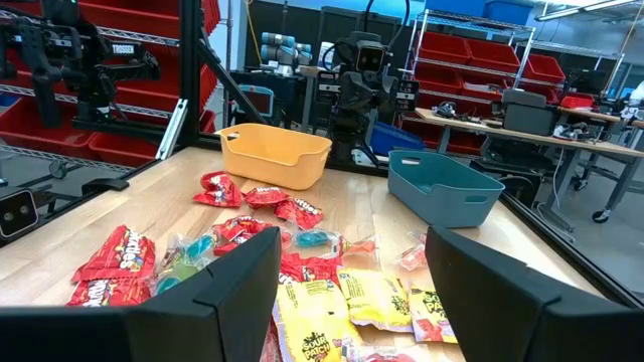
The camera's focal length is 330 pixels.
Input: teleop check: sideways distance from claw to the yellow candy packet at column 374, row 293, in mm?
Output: right by 44 mm
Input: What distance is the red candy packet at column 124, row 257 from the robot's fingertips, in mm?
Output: 313 mm
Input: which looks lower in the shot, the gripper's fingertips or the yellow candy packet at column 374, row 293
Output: the yellow candy packet at column 374, row 293
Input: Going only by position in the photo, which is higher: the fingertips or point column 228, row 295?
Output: the fingertips
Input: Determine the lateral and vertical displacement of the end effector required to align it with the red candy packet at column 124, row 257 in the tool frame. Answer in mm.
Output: left by 214 mm, then down by 132 mm
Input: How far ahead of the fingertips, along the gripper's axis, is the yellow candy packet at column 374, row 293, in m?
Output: 0.183 m
